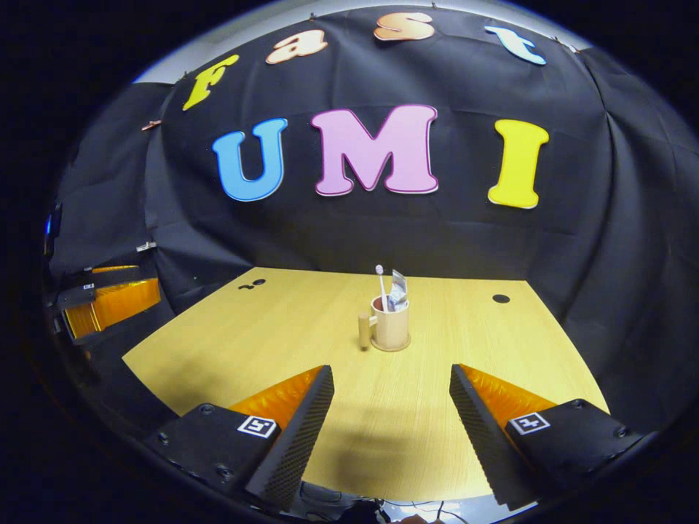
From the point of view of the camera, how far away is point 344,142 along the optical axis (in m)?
0.60

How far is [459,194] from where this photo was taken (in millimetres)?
593

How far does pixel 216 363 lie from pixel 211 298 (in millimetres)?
372

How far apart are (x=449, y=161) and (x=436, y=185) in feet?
0.30

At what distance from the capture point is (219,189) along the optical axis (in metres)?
0.78

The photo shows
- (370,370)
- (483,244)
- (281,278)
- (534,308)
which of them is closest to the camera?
(370,370)

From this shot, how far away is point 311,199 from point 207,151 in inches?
20.95

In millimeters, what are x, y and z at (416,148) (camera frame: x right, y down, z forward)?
(176, -362, 564)

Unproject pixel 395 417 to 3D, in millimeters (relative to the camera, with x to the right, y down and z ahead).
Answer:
(62, 274, 284)

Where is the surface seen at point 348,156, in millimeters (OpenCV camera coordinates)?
(-12, -349, 624)

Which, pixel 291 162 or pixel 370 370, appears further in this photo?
pixel 291 162

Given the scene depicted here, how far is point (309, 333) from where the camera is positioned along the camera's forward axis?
534 mm

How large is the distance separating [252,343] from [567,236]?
1.00 meters

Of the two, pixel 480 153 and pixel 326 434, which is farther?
pixel 480 153

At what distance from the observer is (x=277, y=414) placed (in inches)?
3.42

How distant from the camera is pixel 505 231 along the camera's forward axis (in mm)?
595

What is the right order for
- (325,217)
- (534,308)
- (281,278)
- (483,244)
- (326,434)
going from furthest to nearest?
1. (281,278)
2. (325,217)
3. (483,244)
4. (534,308)
5. (326,434)

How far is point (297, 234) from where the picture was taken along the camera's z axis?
0.82 metres

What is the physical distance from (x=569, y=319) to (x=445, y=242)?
599 millimetres

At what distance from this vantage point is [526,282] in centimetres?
63.6

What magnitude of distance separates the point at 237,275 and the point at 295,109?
797 mm

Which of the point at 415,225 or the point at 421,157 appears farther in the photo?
the point at 415,225

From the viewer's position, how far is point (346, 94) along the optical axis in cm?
52.8
